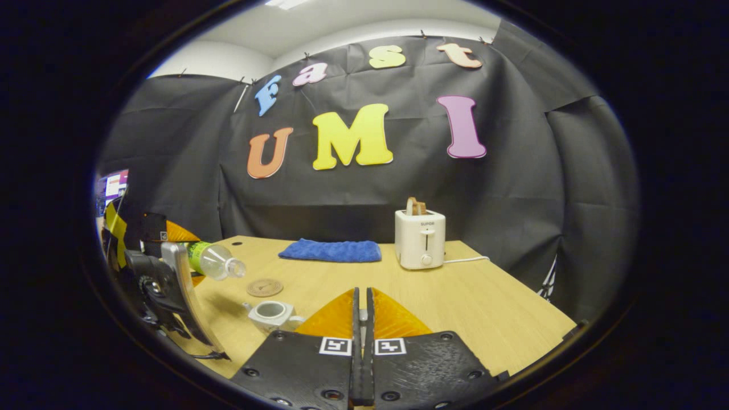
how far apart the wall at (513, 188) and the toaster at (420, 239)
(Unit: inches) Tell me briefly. That's roughly 18.2 inches.
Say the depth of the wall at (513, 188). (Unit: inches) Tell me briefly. Close to 20.6 inches.
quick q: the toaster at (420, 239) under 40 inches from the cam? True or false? true
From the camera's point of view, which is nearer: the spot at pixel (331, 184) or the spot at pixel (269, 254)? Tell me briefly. the spot at pixel (269, 254)
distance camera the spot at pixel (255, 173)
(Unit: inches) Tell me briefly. I'd say 34.3 inches.
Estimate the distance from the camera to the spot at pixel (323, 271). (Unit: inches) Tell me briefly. Estimated at 18.9 inches.
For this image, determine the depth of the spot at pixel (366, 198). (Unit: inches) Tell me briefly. Around 28.4 inches.
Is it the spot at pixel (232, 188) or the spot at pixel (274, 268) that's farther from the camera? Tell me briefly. Probably the spot at pixel (232, 188).
